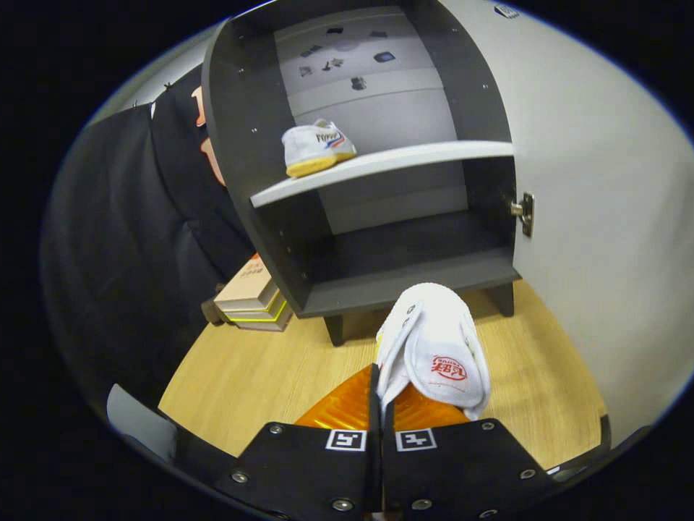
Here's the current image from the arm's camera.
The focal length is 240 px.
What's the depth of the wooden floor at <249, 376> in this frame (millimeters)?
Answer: 405 mm
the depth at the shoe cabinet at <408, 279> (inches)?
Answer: 13.6 in
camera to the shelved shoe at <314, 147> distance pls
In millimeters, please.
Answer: 248 mm
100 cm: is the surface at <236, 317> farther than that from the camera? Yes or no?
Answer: No
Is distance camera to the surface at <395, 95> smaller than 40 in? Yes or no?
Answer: Yes
